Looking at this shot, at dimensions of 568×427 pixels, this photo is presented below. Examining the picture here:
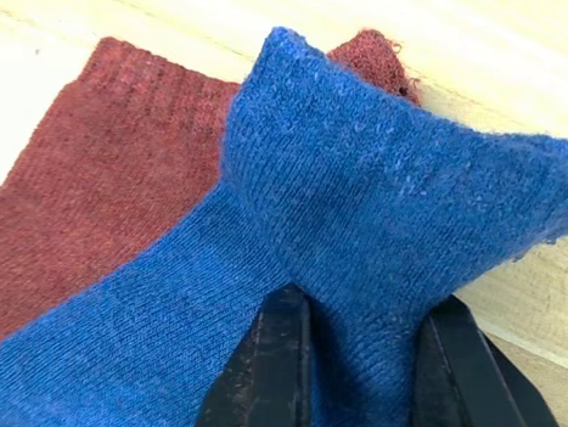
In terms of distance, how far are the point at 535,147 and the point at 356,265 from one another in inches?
1.29

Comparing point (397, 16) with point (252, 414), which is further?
point (397, 16)

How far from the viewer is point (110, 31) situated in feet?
0.399

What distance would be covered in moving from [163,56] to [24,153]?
0.131 feet

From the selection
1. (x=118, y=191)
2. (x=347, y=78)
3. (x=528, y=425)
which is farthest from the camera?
(x=118, y=191)

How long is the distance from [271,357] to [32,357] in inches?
2.20

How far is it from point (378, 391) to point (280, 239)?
0.032 m

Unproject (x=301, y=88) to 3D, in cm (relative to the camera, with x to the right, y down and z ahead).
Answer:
(0.3, -2.1, 8.2)

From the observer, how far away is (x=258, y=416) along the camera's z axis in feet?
0.202

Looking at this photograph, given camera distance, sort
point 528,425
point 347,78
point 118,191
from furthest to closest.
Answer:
point 118,191 > point 347,78 > point 528,425

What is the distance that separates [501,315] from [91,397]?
0.096 metres

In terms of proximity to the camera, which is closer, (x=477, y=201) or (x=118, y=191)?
(x=477, y=201)

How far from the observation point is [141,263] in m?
0.099

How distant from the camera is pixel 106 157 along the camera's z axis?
0.364ft

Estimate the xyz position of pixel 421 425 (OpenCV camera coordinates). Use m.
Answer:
(0.022, 0.034, 0.073)

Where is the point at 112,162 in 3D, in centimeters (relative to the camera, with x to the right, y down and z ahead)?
(-3.9, -1.1, 11.1)

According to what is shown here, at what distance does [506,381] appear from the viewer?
63 mm

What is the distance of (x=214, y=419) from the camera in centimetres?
6.3

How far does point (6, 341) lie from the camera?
0.096m

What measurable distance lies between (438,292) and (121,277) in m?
0.063

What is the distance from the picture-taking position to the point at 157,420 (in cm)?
9.4

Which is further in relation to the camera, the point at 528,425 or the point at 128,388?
the point at 128,388

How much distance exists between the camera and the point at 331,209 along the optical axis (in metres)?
0.082
